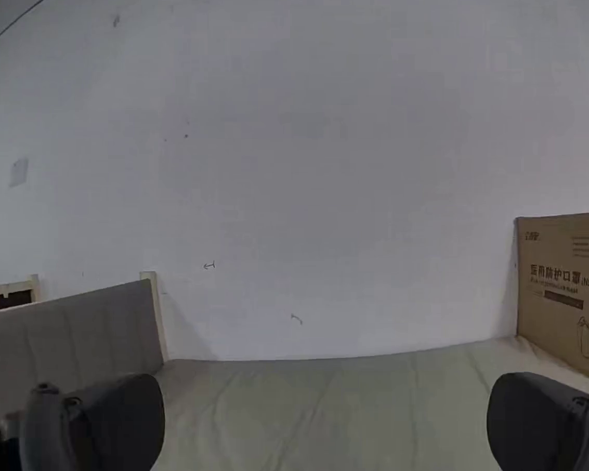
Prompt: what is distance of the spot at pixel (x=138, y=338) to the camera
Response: 0.98 meters.

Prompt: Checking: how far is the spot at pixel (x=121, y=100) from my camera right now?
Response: 1.23 meters.

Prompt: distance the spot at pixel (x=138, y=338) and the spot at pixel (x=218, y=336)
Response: 0.33 meters.

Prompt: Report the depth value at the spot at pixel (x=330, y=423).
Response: 0.64 meters.

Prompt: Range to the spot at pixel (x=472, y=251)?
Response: 1.03 meters.

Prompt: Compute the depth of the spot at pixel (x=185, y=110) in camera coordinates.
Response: 1.18 meters.

